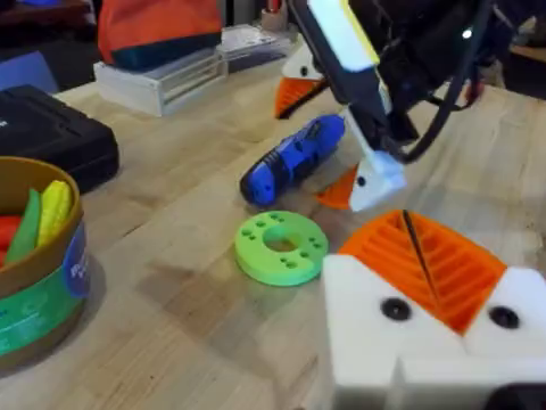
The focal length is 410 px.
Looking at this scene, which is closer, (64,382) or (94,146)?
(64,382)

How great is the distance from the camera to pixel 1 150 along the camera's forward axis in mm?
405

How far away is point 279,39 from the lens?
0.841 m

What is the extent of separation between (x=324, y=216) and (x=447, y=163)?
0.752 ft

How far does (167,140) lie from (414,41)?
34.8 centimetres

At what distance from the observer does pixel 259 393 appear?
11.51 inches

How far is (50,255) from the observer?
26.5 centimetres

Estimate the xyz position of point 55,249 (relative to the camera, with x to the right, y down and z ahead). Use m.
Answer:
(-0.135, 0.028, 0.268)

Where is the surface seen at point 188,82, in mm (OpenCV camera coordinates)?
(-129, -187, 648)

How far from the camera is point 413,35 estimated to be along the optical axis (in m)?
0.326

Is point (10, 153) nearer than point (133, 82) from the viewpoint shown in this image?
Yes

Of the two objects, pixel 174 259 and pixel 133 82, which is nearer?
pixel 174 259

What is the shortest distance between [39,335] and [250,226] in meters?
0.191

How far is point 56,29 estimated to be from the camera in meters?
3.352

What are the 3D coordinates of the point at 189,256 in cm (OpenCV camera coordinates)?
(-7.8, 4.8, 39.4)

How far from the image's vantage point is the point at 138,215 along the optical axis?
0.436 metres

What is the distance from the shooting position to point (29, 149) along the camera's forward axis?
0.409 metres

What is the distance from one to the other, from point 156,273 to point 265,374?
0.136 meters

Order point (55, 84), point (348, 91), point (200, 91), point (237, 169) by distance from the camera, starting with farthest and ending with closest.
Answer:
point (55, 84) → point (200, 91) → point (237, 169) → point (348, 91)

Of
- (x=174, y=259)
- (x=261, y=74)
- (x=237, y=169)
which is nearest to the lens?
(x=174, y=259)

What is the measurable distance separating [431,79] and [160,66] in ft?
1.370

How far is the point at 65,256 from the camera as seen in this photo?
0.279m

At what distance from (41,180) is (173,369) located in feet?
0.574
